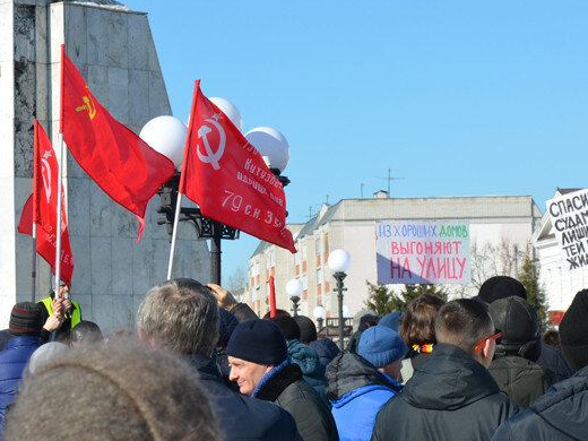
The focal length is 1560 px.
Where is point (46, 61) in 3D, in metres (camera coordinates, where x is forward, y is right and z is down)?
(15.08, -2.40, -1.54)

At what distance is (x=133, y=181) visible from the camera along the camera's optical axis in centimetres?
1268

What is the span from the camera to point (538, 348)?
754 cm

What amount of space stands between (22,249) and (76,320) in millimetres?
3279

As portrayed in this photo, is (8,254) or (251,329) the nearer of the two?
(251,329)

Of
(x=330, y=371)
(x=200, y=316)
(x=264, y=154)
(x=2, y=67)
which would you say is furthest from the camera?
(x=2, y=67)

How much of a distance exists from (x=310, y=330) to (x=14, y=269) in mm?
5299

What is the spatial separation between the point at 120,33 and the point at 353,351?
930cm

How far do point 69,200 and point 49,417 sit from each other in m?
12.6

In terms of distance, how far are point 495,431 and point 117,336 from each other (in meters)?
2.66

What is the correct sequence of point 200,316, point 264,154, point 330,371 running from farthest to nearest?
1. point 264,154
2. point 330,371
3. point 200,316

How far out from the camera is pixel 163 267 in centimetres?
1545

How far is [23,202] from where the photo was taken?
1473cm

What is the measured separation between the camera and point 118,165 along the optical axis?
12686mm

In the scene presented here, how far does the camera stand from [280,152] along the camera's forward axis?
42.0 ft

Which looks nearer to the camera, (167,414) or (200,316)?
(167,414)

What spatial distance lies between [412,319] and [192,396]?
5.35m

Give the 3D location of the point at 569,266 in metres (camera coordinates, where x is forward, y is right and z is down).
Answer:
(25.03, 4.40, 0.73)

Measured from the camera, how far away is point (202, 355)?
489cm

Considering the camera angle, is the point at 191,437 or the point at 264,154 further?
the point at 264,154

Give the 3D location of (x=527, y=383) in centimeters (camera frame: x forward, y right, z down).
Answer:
(666, 99, 69)

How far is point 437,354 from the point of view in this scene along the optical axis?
5.57 m

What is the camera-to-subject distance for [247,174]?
11644 millimetres
